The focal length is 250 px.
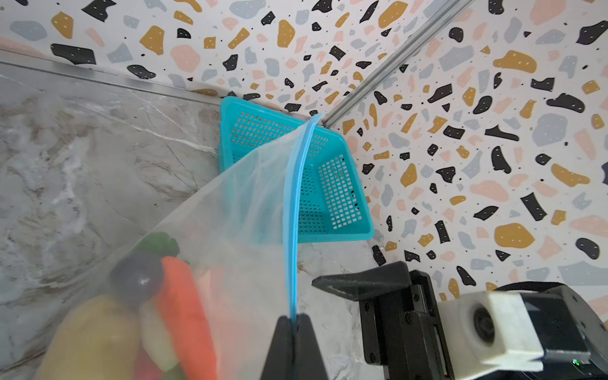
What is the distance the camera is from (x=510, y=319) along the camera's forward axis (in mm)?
146

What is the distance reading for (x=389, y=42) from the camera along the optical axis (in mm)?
670

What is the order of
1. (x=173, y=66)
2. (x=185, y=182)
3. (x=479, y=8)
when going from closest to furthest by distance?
1. (x=185, y=182)
2. (x=173, y=66)
3. (x=479, y=8)

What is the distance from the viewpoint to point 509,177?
1.960 feet

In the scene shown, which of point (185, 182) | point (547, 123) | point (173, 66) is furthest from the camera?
point (547, 123)

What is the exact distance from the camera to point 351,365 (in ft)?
1.762

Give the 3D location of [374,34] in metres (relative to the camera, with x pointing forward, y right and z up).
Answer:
(0.625, 0.168, 0.351)

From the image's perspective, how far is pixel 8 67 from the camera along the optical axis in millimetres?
344

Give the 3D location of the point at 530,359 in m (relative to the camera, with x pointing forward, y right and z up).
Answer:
(0.140, 0.117, -0.082)

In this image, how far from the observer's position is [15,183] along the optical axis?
30.4 cm

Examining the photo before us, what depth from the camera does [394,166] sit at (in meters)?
0.758

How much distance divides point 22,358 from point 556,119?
91.1 centimetres

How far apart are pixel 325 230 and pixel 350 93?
0.422m

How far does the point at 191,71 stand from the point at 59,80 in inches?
8.60

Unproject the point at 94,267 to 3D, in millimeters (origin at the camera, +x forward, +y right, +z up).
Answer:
(324, -278, -95)

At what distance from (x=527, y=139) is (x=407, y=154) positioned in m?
0.246

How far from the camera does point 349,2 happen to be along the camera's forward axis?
1.711 ft

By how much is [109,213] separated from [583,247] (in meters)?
0.850

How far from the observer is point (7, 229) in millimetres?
284

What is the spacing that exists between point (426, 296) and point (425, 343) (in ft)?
0.133

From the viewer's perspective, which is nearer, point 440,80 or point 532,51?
point 532,51

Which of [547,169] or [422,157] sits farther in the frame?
[422,157]

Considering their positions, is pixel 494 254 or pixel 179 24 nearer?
pixel 179 24
